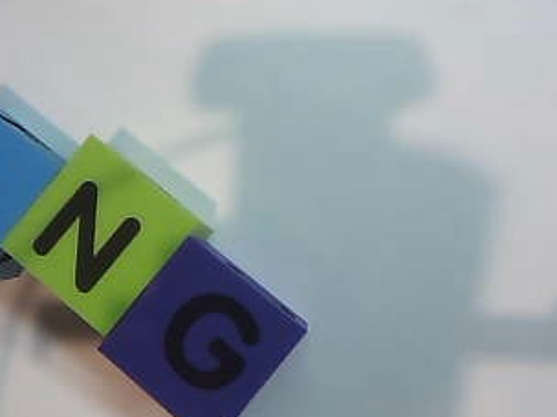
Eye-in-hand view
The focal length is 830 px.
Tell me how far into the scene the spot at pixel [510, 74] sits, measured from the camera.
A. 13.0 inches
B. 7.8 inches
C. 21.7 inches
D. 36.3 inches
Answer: A
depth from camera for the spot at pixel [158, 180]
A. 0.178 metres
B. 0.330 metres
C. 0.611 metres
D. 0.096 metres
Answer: B
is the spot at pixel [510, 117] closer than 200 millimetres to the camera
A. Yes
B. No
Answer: B
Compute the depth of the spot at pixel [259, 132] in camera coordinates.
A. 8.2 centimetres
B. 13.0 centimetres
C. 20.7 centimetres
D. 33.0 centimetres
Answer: D
